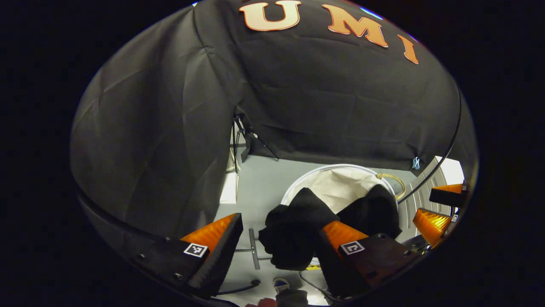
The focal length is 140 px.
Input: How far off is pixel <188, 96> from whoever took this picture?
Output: 54.3 centimetres
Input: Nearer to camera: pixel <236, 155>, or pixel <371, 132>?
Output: pixel <371, 132>
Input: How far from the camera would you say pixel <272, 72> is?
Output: 66.2 centimetres
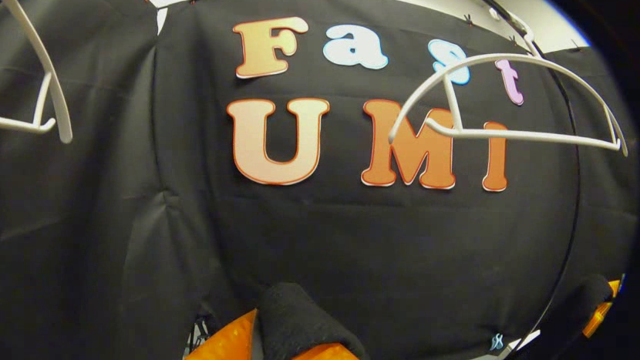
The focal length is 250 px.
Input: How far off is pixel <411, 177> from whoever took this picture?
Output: 83.4 centimetres
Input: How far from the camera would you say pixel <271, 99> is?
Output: 80.8 centimetres
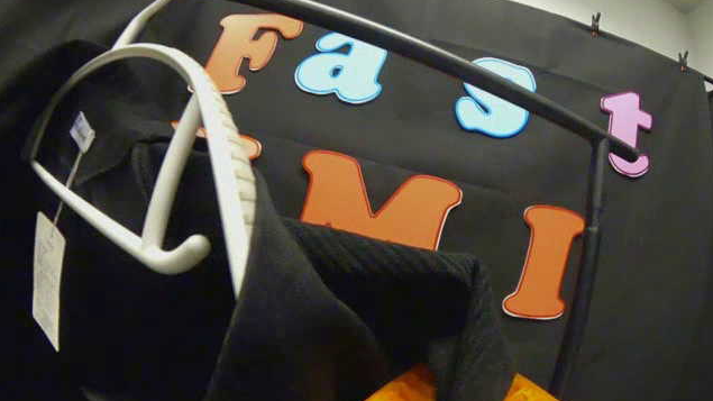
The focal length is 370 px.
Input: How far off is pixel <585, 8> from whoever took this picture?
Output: 108.3 centimetres
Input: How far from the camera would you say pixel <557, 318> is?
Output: 70.1 centimetres
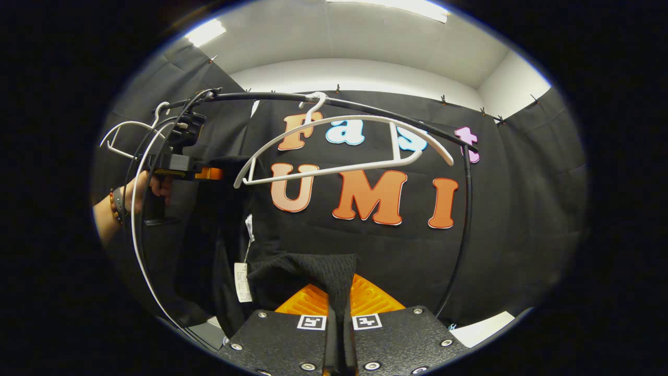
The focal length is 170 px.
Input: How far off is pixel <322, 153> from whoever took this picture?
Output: 101.5 centimetres
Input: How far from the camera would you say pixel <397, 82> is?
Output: 106.2 centimetres
